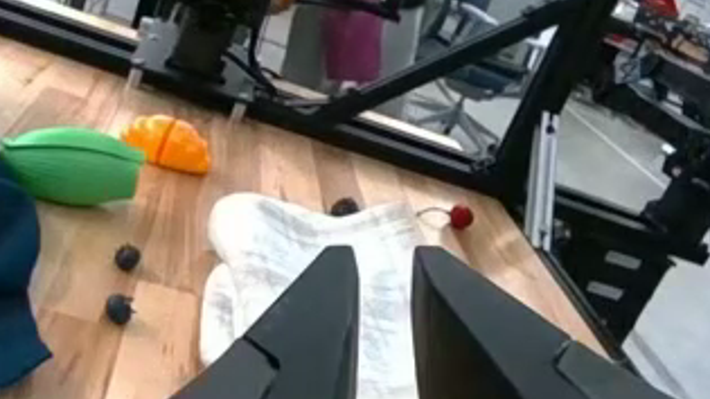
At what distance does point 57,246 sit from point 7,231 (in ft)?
0.169

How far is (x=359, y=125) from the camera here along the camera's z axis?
812mm

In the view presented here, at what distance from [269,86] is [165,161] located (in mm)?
221

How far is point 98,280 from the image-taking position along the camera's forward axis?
41.0 cm

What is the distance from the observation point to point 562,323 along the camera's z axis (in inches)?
23.84

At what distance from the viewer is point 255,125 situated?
753 mm

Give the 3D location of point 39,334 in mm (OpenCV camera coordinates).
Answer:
(-153, 65, 352)

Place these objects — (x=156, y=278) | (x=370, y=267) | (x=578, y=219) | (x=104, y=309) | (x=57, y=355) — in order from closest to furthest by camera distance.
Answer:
(x=57, y=355) < (x=104, y=309) < (x=156, y=278) < (x=370, y=267) < (x=578, y=219)

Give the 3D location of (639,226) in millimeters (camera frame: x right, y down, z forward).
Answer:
(340, 31, 890)

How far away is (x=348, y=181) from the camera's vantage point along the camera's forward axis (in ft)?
2.343

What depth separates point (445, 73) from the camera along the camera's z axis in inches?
29.76

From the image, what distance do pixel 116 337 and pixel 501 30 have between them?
0.520 metres

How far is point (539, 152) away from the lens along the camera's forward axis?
0.803 m

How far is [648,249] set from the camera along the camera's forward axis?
0.890 m

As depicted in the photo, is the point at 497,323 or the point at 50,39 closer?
the point at 497,323

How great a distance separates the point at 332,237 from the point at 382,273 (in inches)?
1.76

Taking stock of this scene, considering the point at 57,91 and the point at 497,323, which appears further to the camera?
the point at 57,91

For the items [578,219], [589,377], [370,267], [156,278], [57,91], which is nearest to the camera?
[589,377]

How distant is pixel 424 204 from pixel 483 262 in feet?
0.344

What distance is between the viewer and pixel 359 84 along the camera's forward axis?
780 millimetres

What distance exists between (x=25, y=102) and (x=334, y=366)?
586mm

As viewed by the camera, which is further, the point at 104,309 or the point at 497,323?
the point at 104,309

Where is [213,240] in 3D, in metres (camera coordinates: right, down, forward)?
(-0.089, 0.025, 0.456)
